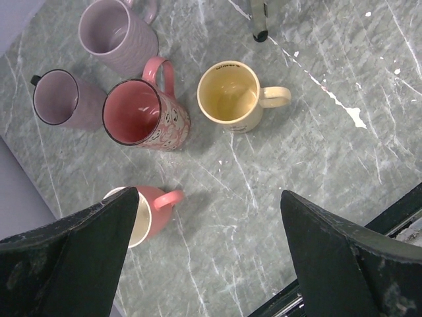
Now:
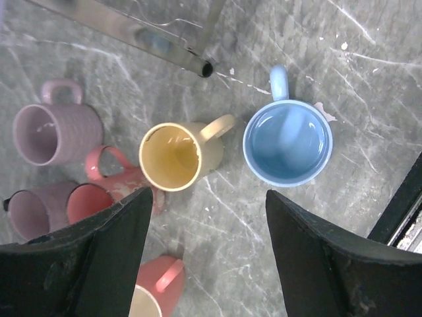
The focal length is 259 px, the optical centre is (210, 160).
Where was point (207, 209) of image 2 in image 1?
[220, 161]
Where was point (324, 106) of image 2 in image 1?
[361, 113]
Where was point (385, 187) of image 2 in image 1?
[382, 199]
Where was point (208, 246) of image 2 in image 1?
[206, 196]
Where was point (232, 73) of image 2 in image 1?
[295, 55]
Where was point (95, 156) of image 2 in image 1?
[158, 61]
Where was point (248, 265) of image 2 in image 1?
[235, 227]
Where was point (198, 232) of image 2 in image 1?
[202, 180]
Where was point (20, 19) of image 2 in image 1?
out of view
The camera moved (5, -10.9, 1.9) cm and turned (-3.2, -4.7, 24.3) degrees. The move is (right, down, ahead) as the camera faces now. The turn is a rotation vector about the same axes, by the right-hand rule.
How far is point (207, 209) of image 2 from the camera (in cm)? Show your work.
In image 1: (220, 161)
Lens distortion: small
Without the rotation = (220, 161) rotated by (3.2, 4.7, -24.3) degrees = (237, 138)
Disparity in y = 138 - 209 = -71 px
Pixels from centre = 138 - 160 = -22 px
Depth = (focal length · move down - pixels from centre · move ahead) / disparity = (259 · (-10.9) - (-22) · 1.9) / (-71) = (-2823.1 - (-41.8)) / (-71) = -2781.3 / (-71) = 39.2 cm
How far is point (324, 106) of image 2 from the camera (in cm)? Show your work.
In image 1: (361, 113)
Lens distortion: small
Without the rotation = (361, 113) rotated by (3.2, 4.7, -24.3) degrees = (355, 29)
Disparity in y = 29 - 106 = -77 px
Pixels from centre = 29 - 160 = -131 px
Depth = (focal length · move down - pixels from centre · move ahead) / disparity = (259 · (-10.9) - (-131) · 1.9) / (-77) = (-2823.1 - (-248.9)) / (-77) = -2574.2 / (-77) = 33.4 cm
